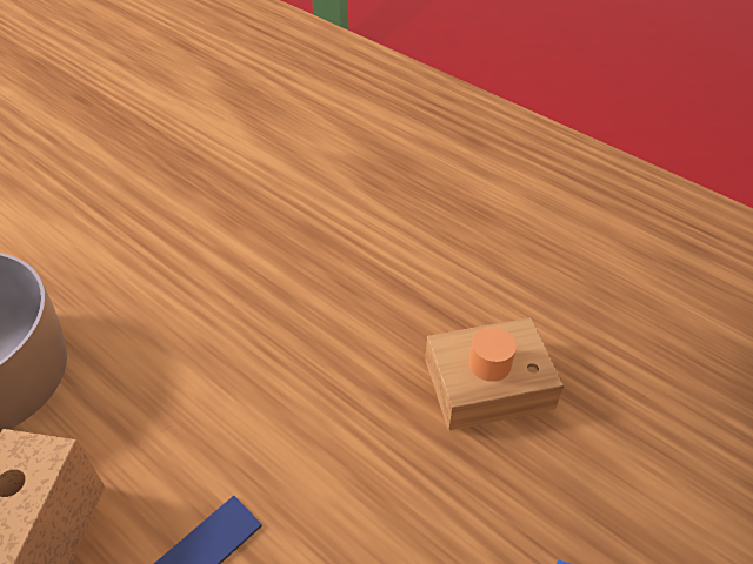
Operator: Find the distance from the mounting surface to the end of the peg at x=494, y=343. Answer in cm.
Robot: 2.2 cm
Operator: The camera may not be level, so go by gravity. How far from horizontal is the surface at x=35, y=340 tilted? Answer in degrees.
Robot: 90 degrees
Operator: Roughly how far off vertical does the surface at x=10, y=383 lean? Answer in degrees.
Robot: 2 degrees
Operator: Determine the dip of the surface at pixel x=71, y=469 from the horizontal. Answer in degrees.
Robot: 90 degrees
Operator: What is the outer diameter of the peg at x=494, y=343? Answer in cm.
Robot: 2.8 cm
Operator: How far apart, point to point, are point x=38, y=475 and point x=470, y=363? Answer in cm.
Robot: 26.2 cm
